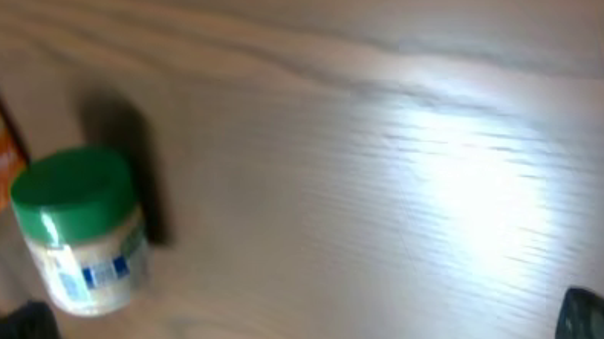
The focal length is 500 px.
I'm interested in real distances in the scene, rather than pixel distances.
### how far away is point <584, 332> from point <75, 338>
22.3 inches

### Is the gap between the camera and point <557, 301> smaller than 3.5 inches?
no

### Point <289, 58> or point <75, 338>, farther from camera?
point <75, 338>

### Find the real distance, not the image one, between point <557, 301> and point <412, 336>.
3.1 inches

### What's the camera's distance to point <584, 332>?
3.3 inches

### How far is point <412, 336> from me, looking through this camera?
10.1 inches

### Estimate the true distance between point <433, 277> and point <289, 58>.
4.6 inches

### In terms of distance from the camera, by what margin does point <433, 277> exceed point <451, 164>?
1.4 inches

